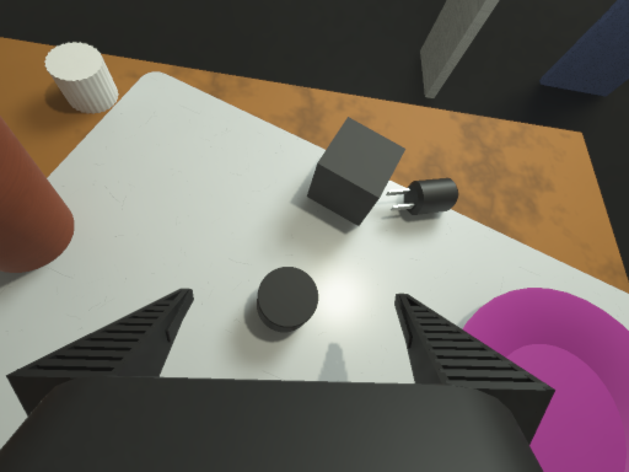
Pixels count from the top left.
How big is the sideways gap from the hand to the cylinder, and which way? -> Left 0.7 cm
How far must the arm move sideways so the gripper is aligned with the charger? -> Right 9.2 cm
How far ahead along the tool axis is the plate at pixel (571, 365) from the TCP? -> 4.2 cm
I'm the arm. In my wrist camera, how far is the charger above or below where I'm pointing? -> Up 1.8 cm
the move, not forward, that aims the claw at the cube? -> Right 3.5 cm, up 4.1 cm
Compute the x-y correction (gripper frame, no approach) needed to point the gripper at the plate. -> Right 19.4 cm, down 8.9 cm
How far away from the fingertips is the cap? -> 21.1 cm
Would moving the gripper 4 cm in its pointing direction leave it still before the charger? -> Yes
